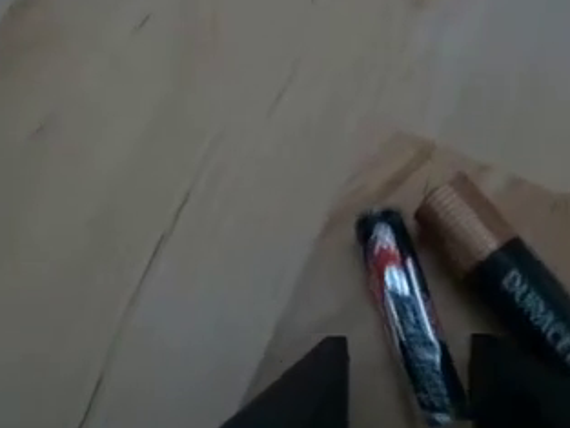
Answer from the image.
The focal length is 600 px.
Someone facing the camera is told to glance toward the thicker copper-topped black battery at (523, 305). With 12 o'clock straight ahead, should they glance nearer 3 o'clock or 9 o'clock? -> 9 o'clock
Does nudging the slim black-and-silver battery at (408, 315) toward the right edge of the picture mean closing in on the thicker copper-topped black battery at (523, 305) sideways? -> yes
